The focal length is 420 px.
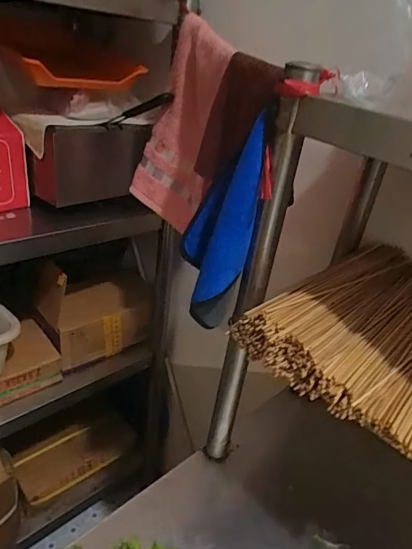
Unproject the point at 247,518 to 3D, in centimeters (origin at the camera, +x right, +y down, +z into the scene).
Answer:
(6.3, 37.1, 63.5)

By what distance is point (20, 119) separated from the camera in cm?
64.1

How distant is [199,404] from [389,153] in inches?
35.80

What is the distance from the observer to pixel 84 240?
80.3 cm

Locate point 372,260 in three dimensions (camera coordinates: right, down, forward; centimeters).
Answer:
(24.1, -2.1, 60.4)

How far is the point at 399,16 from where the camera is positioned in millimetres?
401

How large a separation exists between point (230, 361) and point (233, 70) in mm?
388

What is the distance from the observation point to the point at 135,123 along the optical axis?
69.2cm

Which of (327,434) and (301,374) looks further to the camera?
(327,434)

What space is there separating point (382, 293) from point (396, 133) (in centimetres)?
23.6

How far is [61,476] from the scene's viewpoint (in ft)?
3.638

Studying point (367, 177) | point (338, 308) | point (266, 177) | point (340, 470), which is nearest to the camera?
point (266, 177)

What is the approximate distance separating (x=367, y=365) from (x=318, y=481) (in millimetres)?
309

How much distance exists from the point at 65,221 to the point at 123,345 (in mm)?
391

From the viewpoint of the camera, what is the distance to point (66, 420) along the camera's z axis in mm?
1167

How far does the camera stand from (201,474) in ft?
2.218

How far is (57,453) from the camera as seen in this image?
114.8cm

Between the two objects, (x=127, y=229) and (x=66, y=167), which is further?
(x=127, y=229)

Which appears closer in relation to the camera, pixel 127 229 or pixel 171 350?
pixel 127 229

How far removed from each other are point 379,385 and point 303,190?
370mm

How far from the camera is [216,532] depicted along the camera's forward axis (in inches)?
24.46

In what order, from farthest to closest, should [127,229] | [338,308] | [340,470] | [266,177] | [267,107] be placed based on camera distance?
1. [127,229]
2. [340,470]
3. [338,308]
4. [266,177]
5. [267,107]

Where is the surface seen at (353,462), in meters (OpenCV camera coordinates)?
(0.237, 0.303, 0.671)
